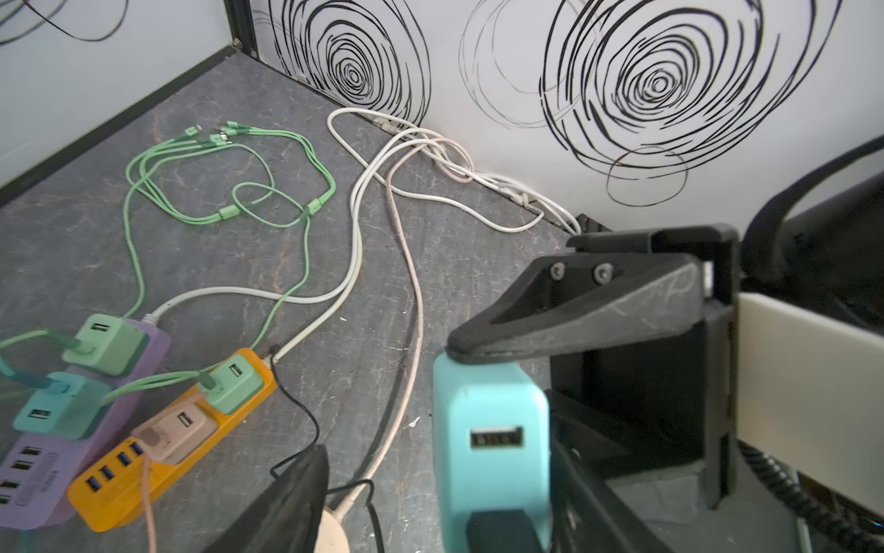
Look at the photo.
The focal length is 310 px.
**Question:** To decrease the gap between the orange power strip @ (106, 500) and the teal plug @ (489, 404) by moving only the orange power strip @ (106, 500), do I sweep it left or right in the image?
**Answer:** right

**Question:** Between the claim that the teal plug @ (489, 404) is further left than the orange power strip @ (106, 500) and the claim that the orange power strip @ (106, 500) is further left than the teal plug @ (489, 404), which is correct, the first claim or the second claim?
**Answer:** the second claim

